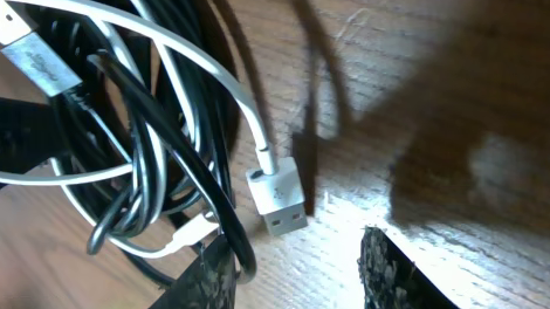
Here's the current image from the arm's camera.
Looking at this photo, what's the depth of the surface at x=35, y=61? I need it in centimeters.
Roughly 11.9 cm
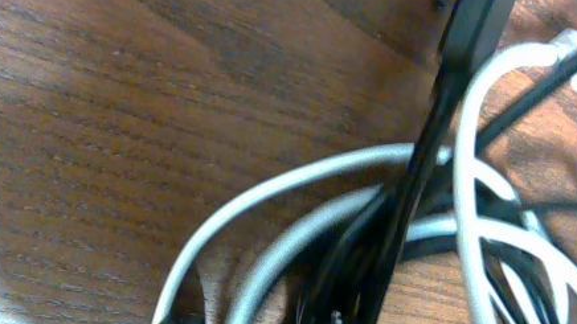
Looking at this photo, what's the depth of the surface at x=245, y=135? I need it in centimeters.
Roughly 8.9 cm
